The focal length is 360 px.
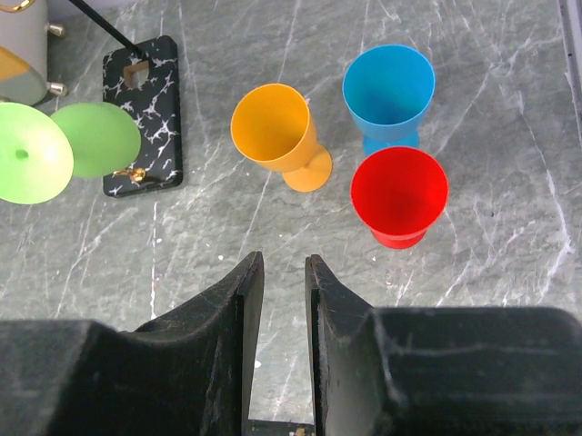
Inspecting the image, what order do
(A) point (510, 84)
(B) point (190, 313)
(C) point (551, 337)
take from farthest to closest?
1. (A) point (510, 84)
2. (B) point (190, 313)
3. (C) point (551, 337)

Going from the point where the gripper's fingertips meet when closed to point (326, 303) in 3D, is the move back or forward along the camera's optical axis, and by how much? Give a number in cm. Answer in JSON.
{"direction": "back", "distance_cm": 6.1}

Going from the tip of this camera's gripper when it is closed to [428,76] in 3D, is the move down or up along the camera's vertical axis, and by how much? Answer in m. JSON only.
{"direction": "up", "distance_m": 0.147}

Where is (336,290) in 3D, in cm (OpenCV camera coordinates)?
(1.1, 2.1, 10.0)

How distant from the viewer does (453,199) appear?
46.0 cm

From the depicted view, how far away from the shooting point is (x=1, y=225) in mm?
656

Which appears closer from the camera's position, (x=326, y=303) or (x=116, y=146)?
(x=326, y=303)

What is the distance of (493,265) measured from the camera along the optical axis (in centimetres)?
43.6

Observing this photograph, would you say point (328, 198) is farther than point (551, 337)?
Yes

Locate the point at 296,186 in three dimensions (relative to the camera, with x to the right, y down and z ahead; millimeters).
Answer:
(-1, -41, 514)

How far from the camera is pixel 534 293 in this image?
42.1cm

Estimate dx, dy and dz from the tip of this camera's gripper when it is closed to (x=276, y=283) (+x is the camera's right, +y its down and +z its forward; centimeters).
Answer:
(-2.6, 7.9, 35.4)

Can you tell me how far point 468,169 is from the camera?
0.461m

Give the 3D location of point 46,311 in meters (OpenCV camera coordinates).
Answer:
(-0.427, 0.163, 0.601)

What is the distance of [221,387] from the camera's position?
0.078m

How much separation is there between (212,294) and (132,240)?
1.759 ft

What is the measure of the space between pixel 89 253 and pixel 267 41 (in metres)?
0.457

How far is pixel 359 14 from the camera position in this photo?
1.747 ft

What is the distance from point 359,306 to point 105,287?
23.44 inches

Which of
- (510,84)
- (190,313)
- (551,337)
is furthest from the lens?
(510,84)

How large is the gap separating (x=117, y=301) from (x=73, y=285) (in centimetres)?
9.5

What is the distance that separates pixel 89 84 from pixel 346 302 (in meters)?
0.735

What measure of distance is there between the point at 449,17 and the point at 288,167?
0.335 m

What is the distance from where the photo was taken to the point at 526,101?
454 millimetres

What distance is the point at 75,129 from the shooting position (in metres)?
0.312

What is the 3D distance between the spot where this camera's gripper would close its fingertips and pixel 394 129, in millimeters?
229
